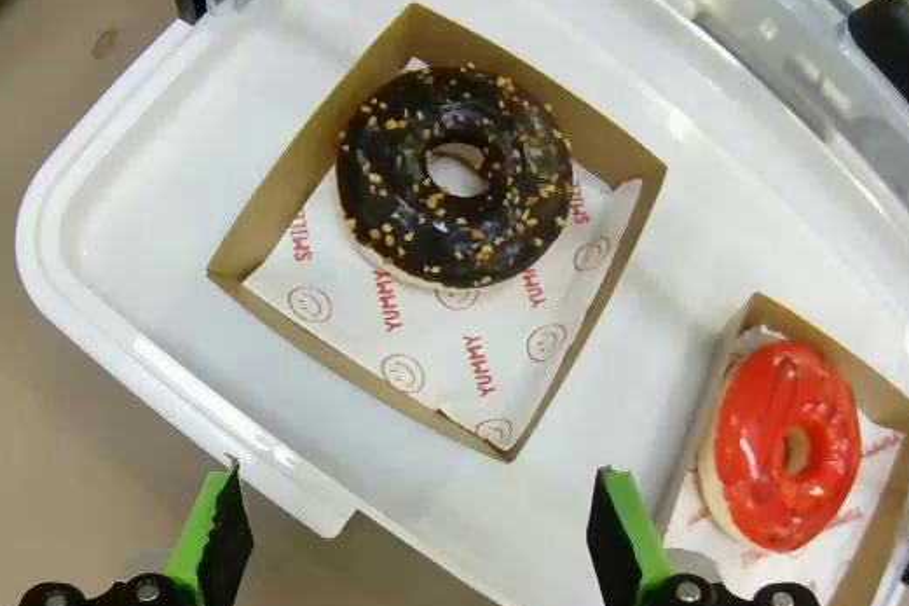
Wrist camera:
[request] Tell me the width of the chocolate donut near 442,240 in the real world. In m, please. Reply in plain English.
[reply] From the image, the width of the chocolate donut near 442,240 is estimated at 0.088 m.
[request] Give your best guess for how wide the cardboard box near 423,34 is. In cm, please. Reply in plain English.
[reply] The span of the cardboard box near 423,34 from edge to edge is 13.3 cm.
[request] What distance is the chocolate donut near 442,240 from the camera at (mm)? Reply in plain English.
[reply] In camera coordinates, the chocolate donut near 442,240 has a depth of 223 mm.
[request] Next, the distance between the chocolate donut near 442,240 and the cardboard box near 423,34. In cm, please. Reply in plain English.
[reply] The distance separating the chocolate donut near 442,240 and the cardboard box near 423,34 is roughly 9.4 cm.
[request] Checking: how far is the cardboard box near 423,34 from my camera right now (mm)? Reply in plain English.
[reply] In this image, the depth of the cardboard box near 423,34 is roughly 248 mm.
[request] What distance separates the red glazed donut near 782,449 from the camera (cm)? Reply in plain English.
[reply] Seen from the camera, the red glazed donut near 782,449 lies at a depth of 22.9 cm.
